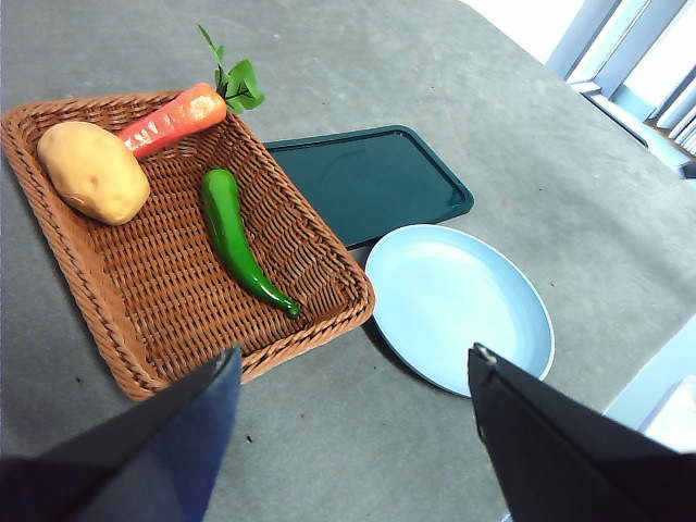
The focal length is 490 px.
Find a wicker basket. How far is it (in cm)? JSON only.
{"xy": [86, 289], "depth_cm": 31.2}
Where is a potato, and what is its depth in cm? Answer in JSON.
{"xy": [90, 172], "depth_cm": 36.9}
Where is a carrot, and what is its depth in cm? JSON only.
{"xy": [172, 119], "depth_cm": 43.4}
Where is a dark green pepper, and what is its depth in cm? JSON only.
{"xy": [236, 236], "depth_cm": 41.3}
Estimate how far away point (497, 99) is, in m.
0.833
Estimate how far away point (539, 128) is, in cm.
81.6
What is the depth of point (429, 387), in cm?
42.6
